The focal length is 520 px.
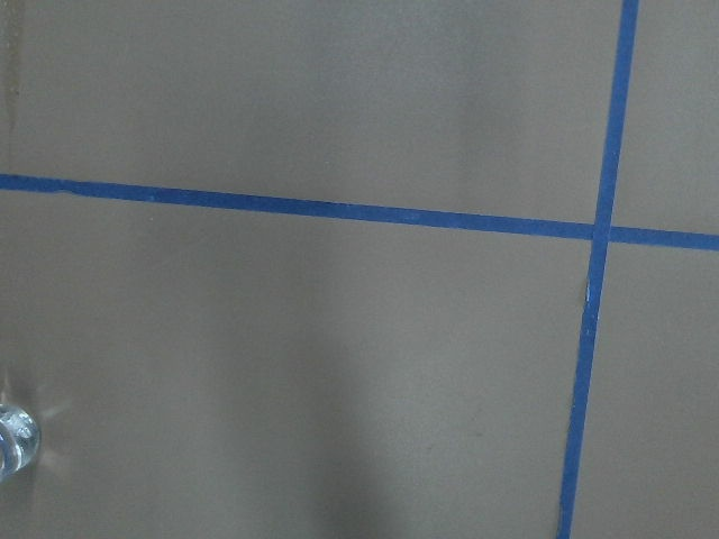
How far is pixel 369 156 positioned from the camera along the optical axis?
33.1 cm

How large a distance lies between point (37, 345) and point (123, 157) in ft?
0.456

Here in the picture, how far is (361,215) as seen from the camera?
334 millimetres

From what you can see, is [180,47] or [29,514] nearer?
[180,47]

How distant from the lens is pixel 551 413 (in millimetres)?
341

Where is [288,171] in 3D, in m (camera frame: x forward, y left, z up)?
(0.333, 0.047, 0.062)

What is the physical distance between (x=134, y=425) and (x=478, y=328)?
239 mm

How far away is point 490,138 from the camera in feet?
1.076

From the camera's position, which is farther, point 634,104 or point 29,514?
point 29,514

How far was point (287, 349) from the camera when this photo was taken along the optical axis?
0.343m

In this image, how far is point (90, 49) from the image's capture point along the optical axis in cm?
33.1

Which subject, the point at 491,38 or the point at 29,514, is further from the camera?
the point at 29,514

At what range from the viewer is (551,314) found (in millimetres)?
336

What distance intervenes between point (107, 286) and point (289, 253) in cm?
12.3

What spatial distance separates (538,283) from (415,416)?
118 mm

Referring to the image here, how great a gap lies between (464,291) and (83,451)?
279 mm

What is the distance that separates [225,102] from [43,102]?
0.119m

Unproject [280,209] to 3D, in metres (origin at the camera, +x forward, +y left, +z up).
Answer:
(0.335, 0.052, 0.038)

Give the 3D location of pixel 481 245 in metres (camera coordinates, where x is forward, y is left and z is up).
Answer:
(0.334, -0.077, 0.014)

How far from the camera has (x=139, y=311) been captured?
0.344m

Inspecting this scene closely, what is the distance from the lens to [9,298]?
346 mm
